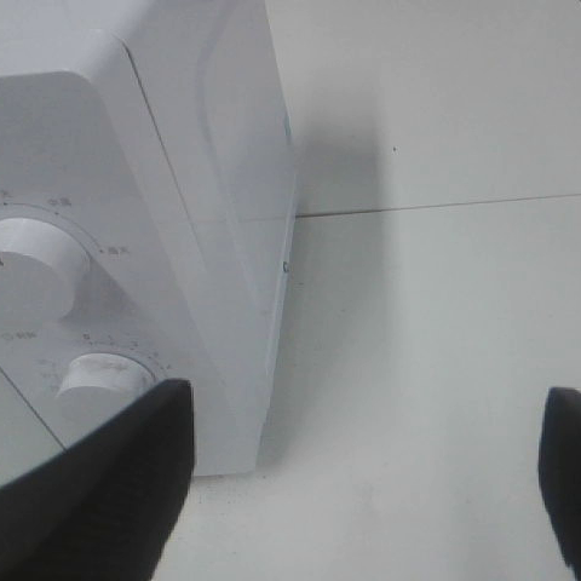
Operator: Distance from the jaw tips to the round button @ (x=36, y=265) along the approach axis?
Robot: 9.1 centimeters
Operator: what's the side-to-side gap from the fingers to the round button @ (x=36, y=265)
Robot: Left: 11.0 centimeters
